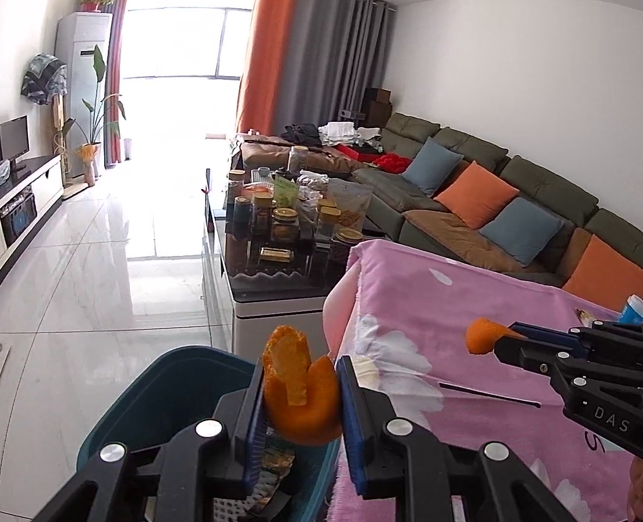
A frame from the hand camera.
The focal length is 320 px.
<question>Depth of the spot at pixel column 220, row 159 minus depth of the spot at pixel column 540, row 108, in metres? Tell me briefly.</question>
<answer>Just about 1.70 m.</answer>
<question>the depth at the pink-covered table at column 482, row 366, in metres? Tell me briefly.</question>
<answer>Somewhere near 0.29 m.</answer>
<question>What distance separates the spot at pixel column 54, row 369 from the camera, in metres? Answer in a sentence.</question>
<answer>I'd estimate 0.82 m.</answer>
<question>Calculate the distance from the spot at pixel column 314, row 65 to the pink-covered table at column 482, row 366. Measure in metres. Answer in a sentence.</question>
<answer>It comes to 3.77 m.</answer>
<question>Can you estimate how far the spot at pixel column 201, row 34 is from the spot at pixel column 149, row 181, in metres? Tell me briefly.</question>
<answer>Looks like 2.13 m.</answer>
